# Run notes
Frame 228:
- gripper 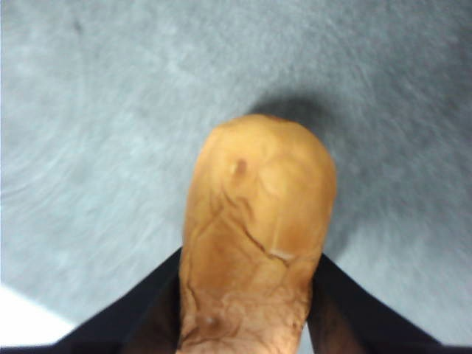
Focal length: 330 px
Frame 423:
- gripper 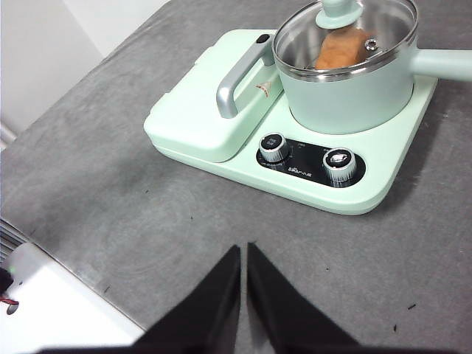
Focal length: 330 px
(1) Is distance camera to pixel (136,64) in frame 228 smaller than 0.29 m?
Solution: Yes.
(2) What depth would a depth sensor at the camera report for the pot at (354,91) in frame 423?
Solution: Approx. 0.347 m.
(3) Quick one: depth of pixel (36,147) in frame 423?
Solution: Approx. 0.741 m.
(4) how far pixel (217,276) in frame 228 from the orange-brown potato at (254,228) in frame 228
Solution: Approx. 0.020 m.
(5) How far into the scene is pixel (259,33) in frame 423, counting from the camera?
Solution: Approx. 0.540 m.
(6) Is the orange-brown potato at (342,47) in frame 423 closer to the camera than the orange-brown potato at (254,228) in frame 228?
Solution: No.
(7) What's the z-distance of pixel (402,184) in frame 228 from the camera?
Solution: Approx. 0.133 m.
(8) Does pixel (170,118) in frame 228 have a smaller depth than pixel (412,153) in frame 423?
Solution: Yes.
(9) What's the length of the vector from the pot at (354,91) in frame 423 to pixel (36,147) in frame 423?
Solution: Approx. 0.695 m.
